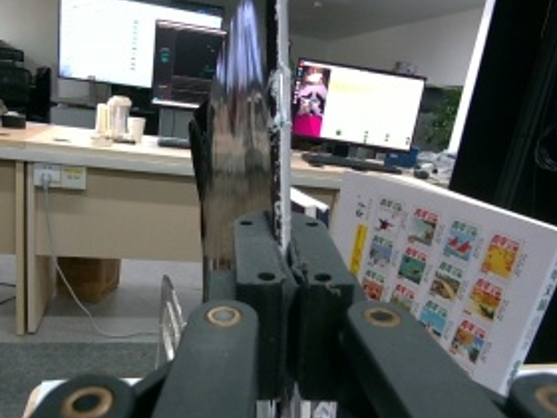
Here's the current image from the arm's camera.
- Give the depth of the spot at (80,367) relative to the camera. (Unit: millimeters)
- About 1421 mm.
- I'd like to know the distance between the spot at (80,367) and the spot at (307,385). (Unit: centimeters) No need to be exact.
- About 159 cm.
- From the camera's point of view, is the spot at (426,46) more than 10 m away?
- No.
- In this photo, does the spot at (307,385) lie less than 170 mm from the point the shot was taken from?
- Yes.
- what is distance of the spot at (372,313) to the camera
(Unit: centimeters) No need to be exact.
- About 7 cm.
